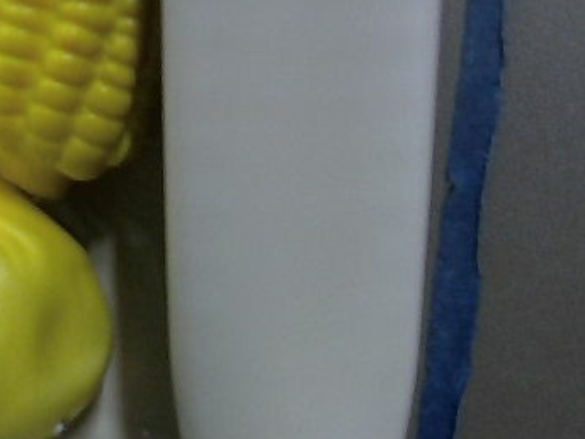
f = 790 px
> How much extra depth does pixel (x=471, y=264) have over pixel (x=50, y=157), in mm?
Around 35 millimetres, I think.
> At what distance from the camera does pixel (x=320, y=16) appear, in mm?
Pixel (x=320, y=16) sits about 105 millimetres away.
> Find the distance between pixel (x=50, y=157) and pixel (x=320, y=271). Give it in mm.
59 millimetres or so.
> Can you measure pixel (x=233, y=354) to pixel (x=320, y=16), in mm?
About 48 millimetres, straight-line.
